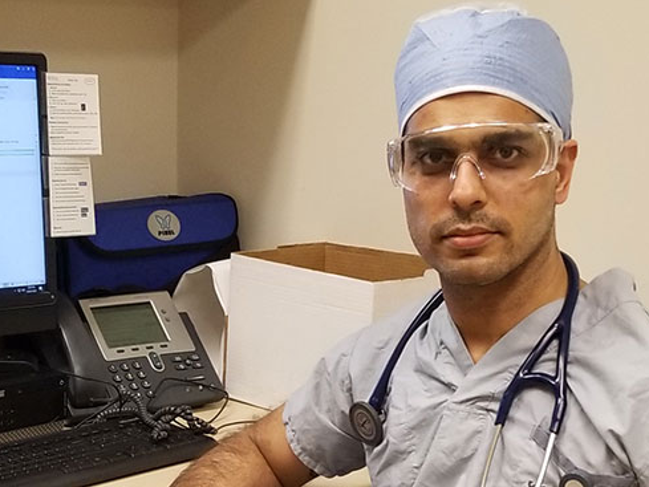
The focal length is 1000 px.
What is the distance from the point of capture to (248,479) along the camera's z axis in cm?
137

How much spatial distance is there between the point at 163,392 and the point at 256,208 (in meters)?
0.56

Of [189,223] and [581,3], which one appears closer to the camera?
[581,3]

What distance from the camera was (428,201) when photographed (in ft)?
3.83

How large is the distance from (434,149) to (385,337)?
0.30 m

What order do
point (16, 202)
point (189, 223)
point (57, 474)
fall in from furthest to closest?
point (189, 223), point (16, 202), point (57, 474)

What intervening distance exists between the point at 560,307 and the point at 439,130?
0.82 feet

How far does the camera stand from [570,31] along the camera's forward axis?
155 centimetres

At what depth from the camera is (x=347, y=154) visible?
1.90 meters

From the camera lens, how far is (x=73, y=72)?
204cm

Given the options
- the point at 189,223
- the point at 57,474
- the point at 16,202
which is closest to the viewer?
the point at 57,474

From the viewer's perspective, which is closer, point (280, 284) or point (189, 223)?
point (280, 284)

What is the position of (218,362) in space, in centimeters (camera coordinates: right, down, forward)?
(-20, 22, 188)

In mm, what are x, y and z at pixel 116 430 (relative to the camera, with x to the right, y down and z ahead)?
(-317, 285, 1531)

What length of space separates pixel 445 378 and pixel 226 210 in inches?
38.6

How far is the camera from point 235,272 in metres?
1.75

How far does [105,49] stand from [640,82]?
3.67 feet

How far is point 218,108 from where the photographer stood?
2.17 meters

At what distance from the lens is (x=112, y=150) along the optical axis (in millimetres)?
2128

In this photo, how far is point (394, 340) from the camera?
4.35 ft

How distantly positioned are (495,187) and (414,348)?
0.86ft

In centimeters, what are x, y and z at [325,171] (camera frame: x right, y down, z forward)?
(0, -14, 196)

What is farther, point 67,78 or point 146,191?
point 146,191
